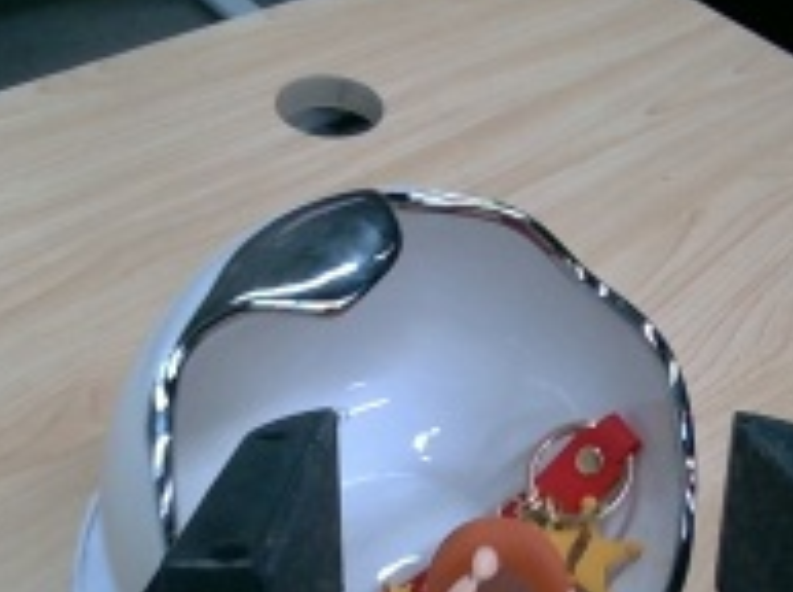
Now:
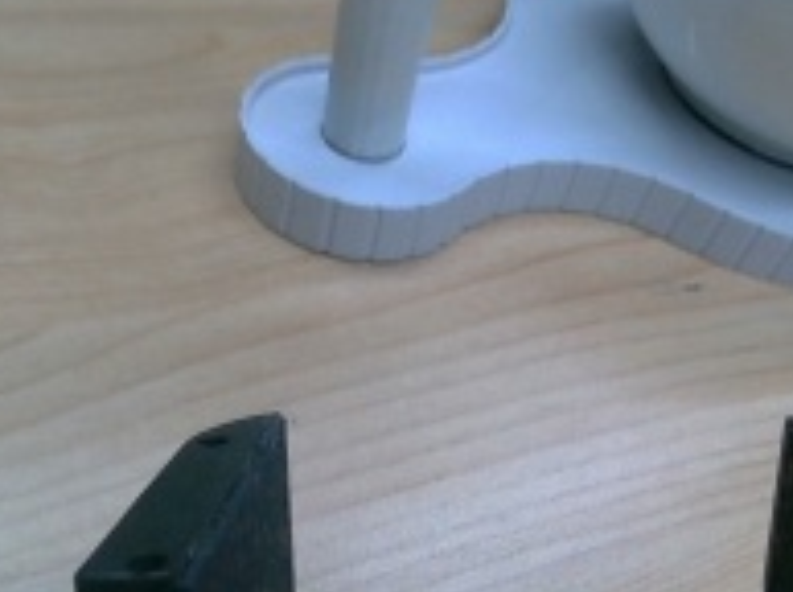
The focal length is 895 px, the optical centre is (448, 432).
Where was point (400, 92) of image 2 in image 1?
out of view
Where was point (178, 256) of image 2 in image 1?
out of view
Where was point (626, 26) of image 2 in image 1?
hidden
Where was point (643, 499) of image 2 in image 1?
out of view
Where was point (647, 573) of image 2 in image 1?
out of view
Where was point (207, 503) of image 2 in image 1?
on the gripper
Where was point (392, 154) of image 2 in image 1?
out of view
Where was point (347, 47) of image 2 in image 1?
out of view
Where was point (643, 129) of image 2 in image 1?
out of view
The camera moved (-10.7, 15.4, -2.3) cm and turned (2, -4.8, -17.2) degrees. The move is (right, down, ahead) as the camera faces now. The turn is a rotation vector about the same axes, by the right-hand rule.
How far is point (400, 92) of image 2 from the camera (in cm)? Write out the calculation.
In image 1: out of view, so can't triangulate
Depth by eye ≈ 19.9 cm
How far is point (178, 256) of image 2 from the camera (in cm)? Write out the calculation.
In image 1: out of view, so can't triangulate
Depth by eye ≈ 19.5 cm
